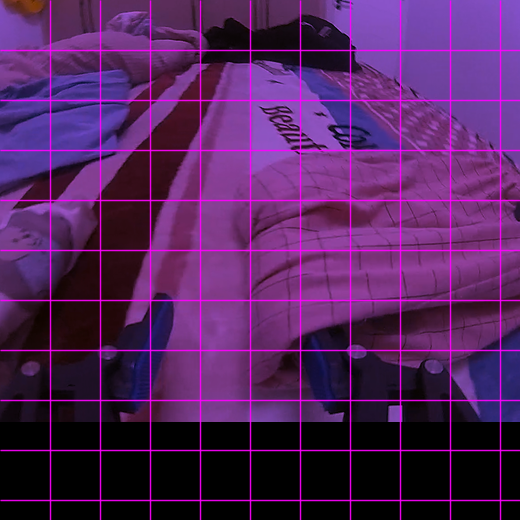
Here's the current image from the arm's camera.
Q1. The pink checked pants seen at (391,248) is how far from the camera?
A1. 12.2 centimetres

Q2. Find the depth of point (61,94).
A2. 33.5 centimetres

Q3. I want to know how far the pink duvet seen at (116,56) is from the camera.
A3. 60.1 centimetres

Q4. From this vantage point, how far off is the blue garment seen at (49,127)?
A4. 30.2 centimetres

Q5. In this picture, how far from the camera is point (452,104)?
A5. 175.4 centimetres

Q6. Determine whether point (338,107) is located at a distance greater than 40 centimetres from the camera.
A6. Yes

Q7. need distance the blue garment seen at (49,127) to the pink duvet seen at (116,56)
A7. 44.1 centimetres

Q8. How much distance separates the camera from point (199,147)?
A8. 33.0 centimetres

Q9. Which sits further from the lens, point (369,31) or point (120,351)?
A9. Point (369,31)

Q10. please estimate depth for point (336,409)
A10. 6.0 centimetres

